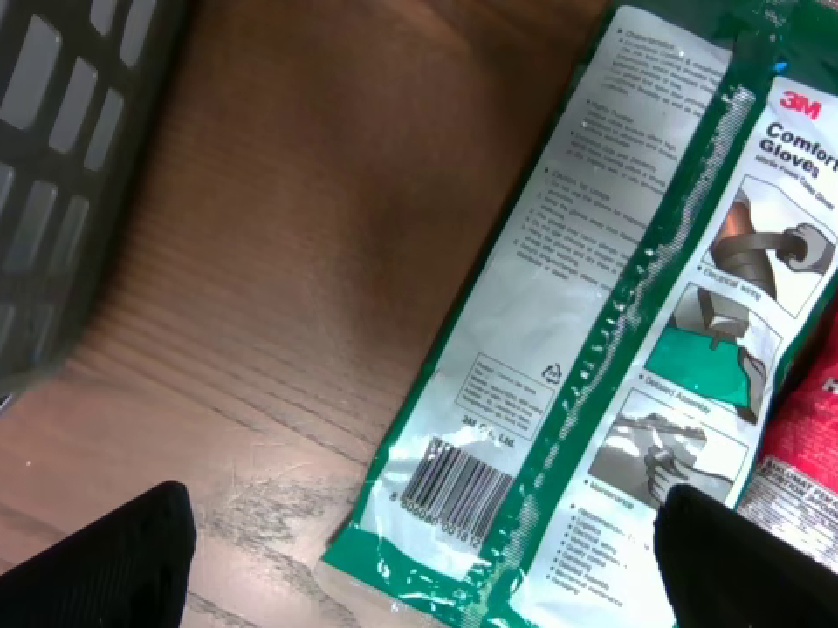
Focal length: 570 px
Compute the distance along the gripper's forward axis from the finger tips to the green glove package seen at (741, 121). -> 6.4 inches
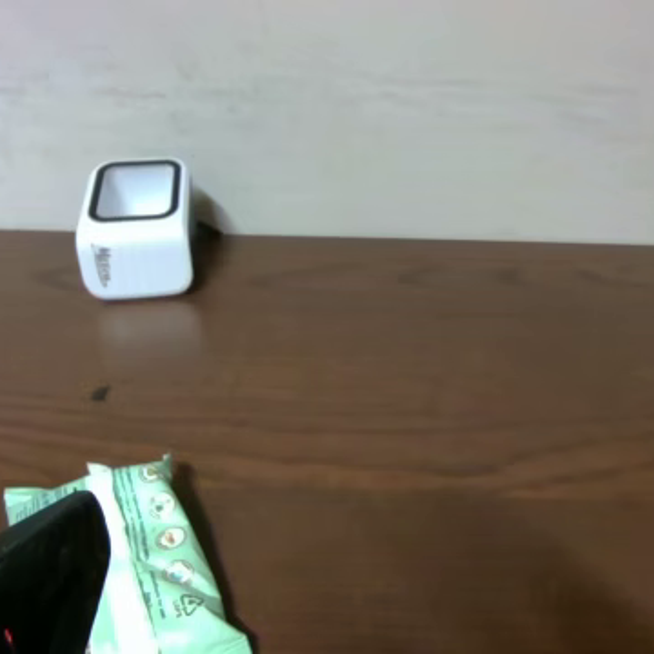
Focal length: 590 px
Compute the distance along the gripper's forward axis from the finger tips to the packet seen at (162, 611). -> 3.6 inches
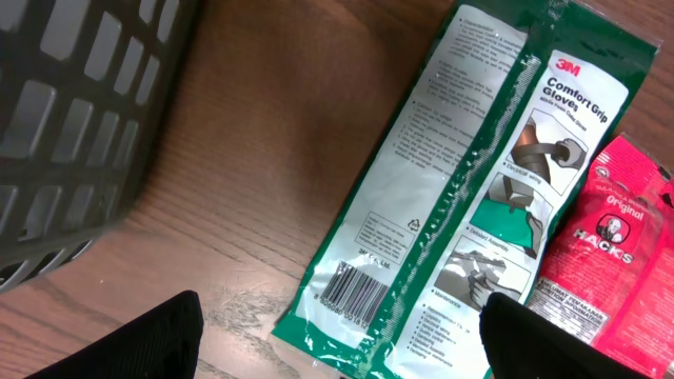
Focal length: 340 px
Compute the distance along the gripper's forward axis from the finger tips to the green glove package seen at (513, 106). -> 6.0 inches
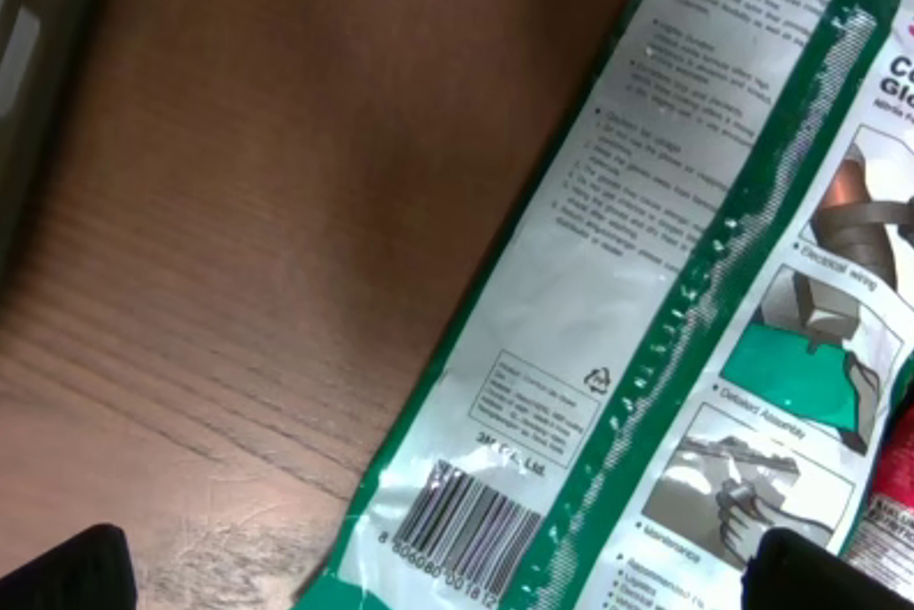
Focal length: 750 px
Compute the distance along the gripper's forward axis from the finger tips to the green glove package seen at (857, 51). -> 6.4 inches
